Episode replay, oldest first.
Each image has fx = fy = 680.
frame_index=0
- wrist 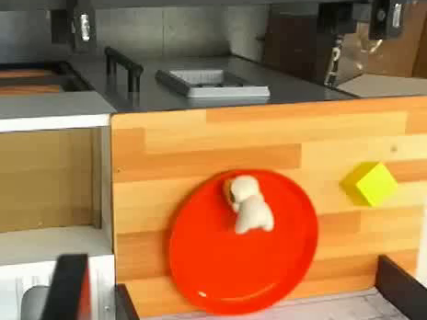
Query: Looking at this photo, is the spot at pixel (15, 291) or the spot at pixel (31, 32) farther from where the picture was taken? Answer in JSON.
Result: {"answer": "spot at pixel (31, 32)"}
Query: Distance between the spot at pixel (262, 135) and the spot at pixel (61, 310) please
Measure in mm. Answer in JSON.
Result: {"answer_mm": 690}
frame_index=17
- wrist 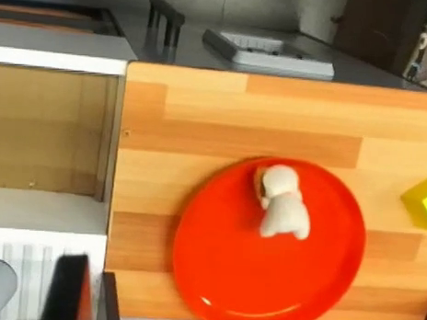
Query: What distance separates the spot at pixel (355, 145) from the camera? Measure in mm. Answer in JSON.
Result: {"answer_mm": 665}
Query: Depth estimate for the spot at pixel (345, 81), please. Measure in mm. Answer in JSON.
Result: {"answer_mm": 665}
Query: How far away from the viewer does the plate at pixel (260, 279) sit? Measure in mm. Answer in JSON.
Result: {"answer_mm": 654}
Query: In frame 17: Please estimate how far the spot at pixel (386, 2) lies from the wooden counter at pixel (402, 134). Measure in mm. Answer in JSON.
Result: {"answer_mm": 406}
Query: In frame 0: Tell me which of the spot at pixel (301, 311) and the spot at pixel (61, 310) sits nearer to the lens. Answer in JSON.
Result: {"answer": "spot at pixel (61, 310)"}
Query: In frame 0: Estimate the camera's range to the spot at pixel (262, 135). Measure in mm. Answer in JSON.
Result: {"answer_mm": 806}
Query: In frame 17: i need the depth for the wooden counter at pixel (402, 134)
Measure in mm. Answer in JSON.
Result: {"answer_mm": 668}
